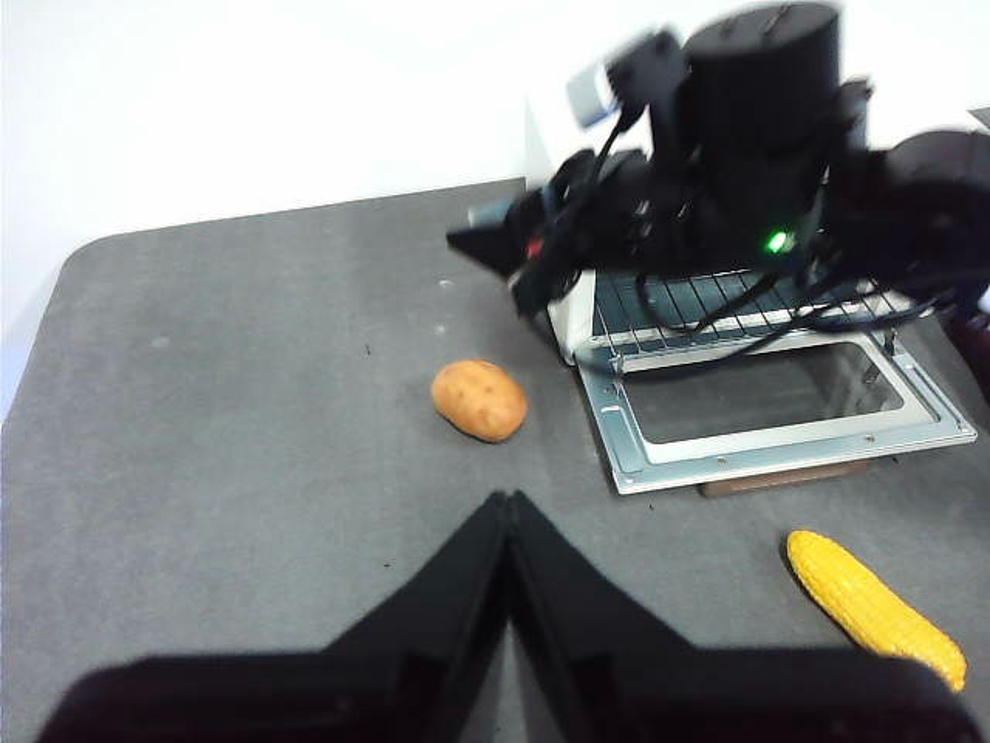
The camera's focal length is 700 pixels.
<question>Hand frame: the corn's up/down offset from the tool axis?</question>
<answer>Down: 24.0 centimeters</answer>
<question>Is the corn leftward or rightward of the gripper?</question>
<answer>Right</answer>
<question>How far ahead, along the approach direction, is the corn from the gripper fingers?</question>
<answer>About 29.2 centimeters</answer>
